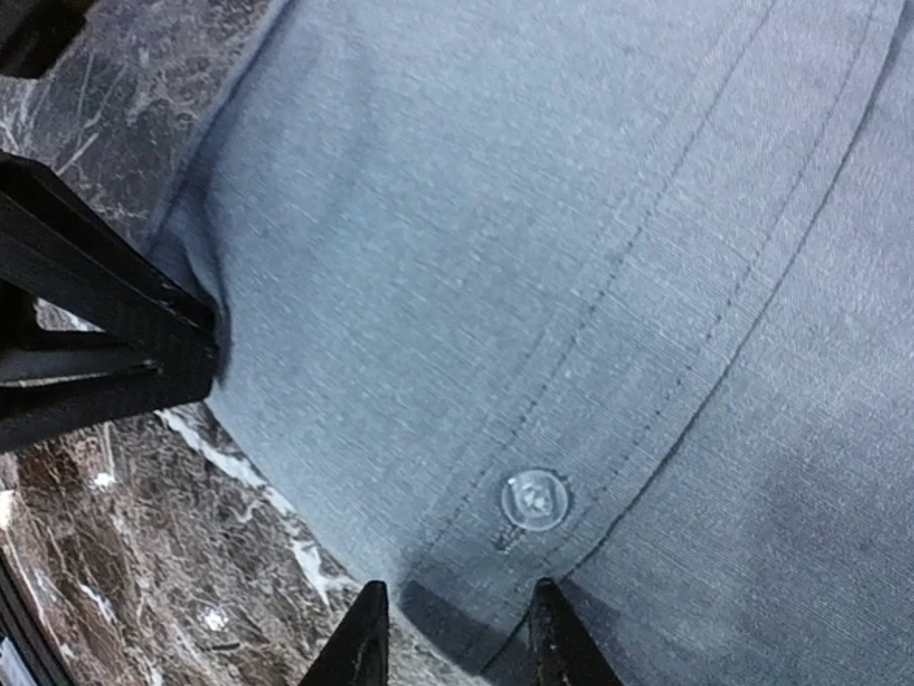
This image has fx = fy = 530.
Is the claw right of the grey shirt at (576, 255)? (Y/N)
N
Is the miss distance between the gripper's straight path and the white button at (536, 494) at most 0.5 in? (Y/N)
N
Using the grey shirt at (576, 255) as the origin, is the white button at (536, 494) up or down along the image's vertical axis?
down
